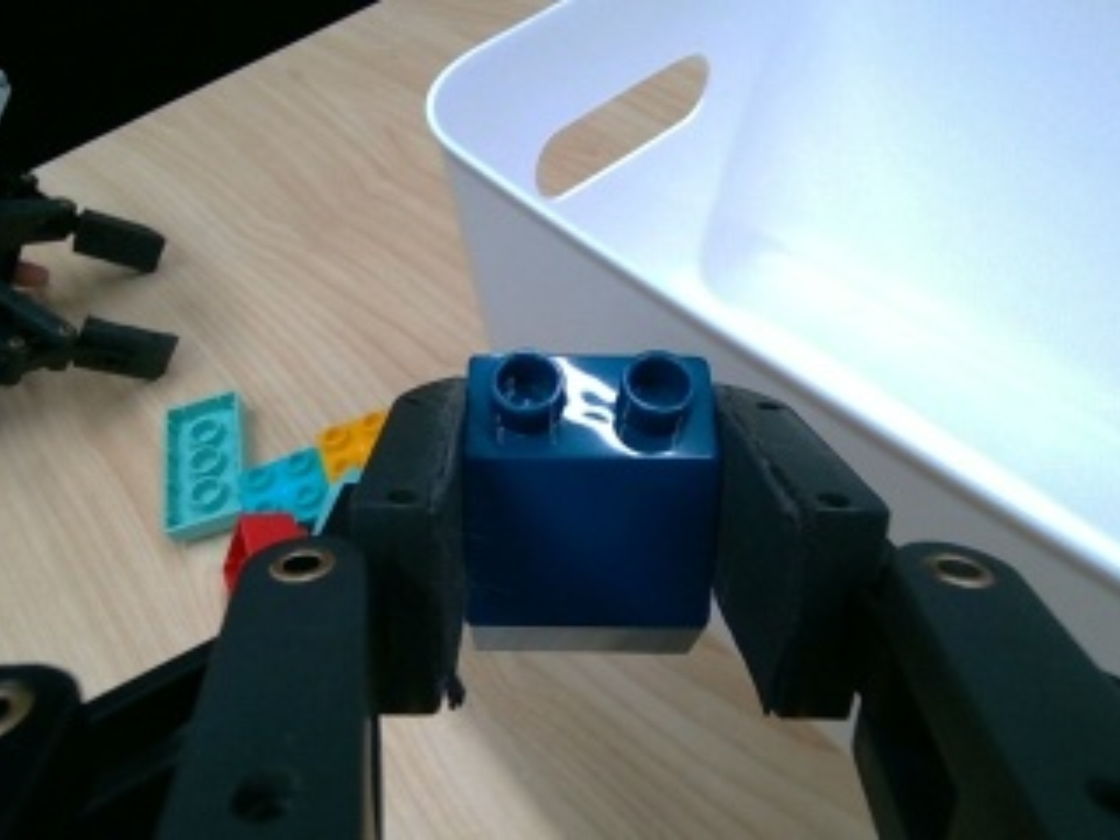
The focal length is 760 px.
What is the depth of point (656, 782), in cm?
22.5
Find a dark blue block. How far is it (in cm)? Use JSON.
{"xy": [589, 428], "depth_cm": 9.6}
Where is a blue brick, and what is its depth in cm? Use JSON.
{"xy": [201, 432], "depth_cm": 32.2}
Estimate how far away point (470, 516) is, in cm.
9.7
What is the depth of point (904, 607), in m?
0.067
